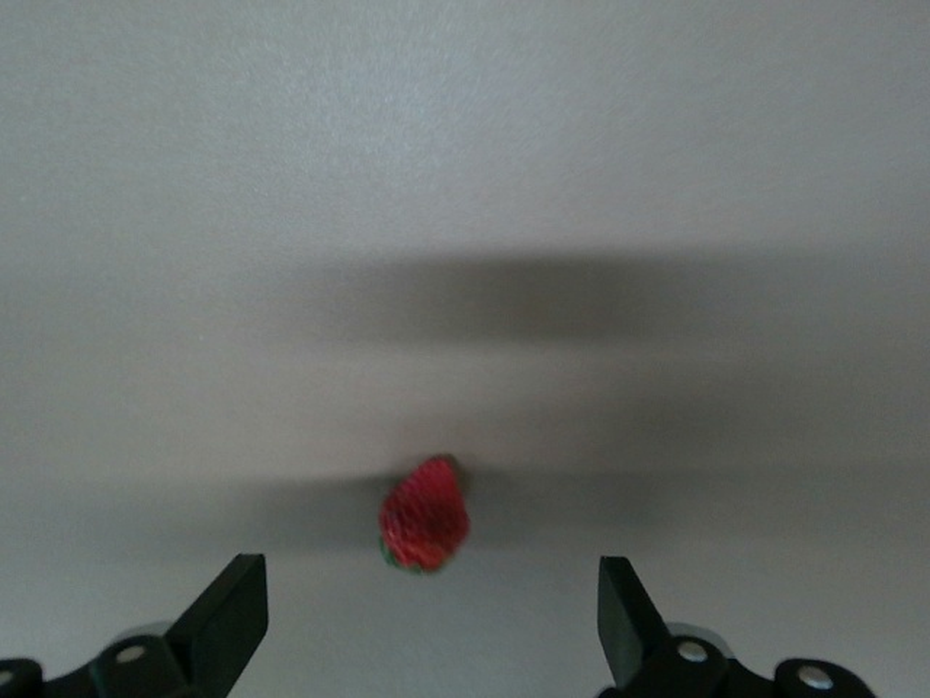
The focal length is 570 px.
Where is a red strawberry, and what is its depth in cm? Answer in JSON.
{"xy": [425, 516], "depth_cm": 19.0}
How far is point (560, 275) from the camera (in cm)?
18.5
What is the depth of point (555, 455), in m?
0.203
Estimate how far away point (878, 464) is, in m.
0.200
